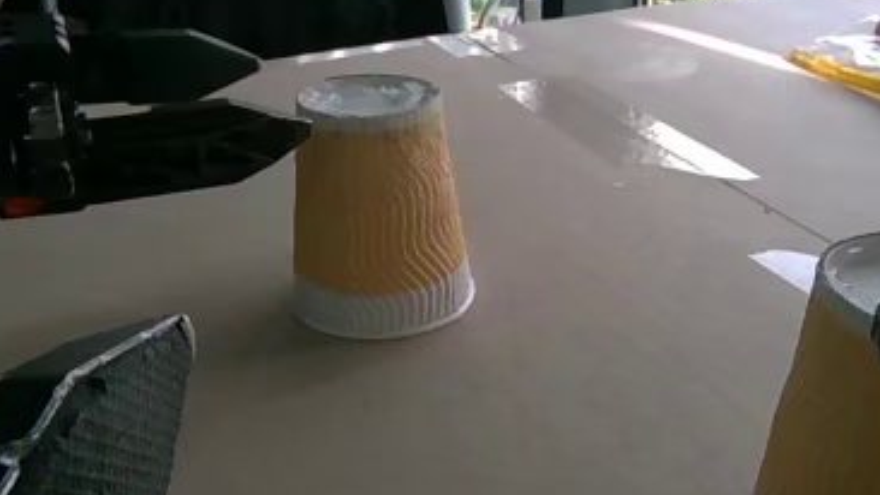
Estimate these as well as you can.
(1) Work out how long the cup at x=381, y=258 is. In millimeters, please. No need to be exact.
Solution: 99 millimetres or so.
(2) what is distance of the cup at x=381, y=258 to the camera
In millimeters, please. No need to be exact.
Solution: 355 millimetres from the camera.
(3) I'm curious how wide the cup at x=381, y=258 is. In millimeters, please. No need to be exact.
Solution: Somewhere near 60 millimetres.
